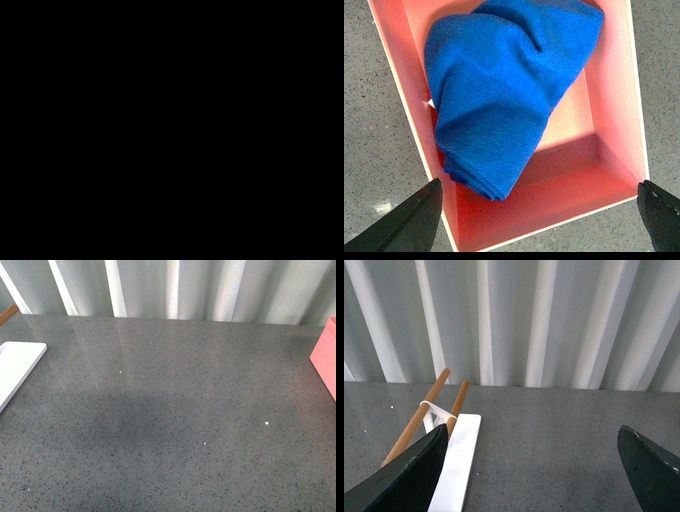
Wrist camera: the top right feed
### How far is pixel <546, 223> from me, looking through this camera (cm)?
26.2

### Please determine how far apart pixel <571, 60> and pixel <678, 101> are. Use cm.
25.4

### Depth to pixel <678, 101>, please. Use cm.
39.1

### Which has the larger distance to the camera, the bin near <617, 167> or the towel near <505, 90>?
bin

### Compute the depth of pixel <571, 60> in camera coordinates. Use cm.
26.0

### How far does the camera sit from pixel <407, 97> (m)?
0.224

